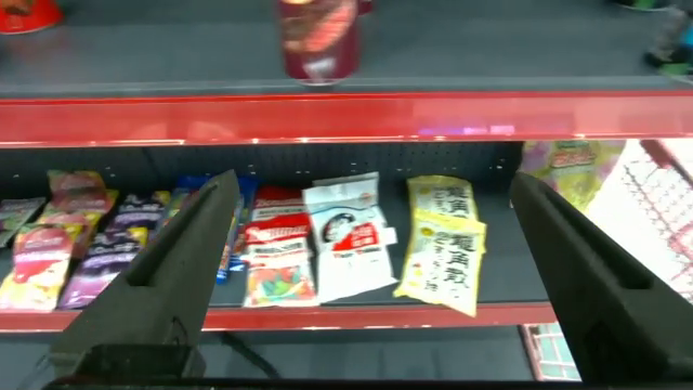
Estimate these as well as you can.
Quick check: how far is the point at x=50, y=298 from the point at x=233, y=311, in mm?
roughly 326 millimetres
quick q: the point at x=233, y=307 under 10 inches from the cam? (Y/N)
N
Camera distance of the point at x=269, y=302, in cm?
roughly 60.5 centimetres
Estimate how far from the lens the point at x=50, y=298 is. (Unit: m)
roughly 0.624 metres
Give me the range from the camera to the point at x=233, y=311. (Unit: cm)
roughly 60.8 centimetres
